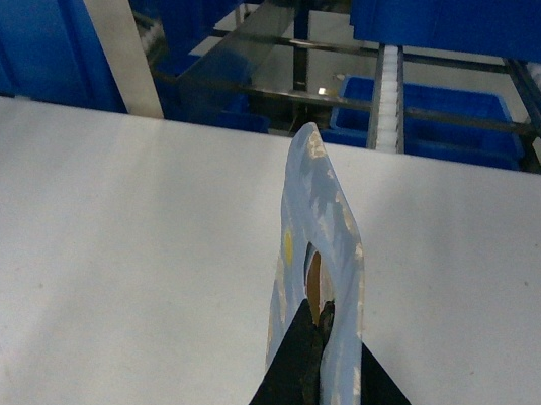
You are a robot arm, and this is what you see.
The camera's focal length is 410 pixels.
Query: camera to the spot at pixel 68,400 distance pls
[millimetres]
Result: about 227mm
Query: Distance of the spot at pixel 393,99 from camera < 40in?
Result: yes
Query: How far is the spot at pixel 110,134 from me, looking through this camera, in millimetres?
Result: about 365mm
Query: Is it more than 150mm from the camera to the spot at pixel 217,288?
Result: yes
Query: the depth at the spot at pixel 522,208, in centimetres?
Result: about 29.7cm
